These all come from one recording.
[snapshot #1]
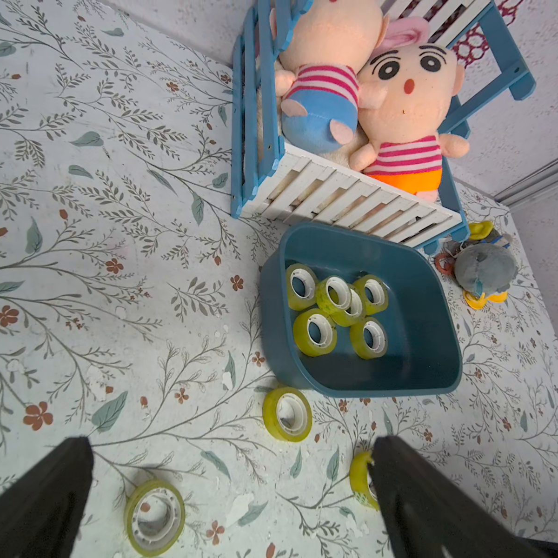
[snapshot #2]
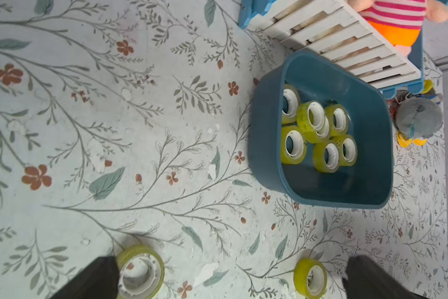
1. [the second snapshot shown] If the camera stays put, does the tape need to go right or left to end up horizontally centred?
Right
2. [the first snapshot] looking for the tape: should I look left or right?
Left
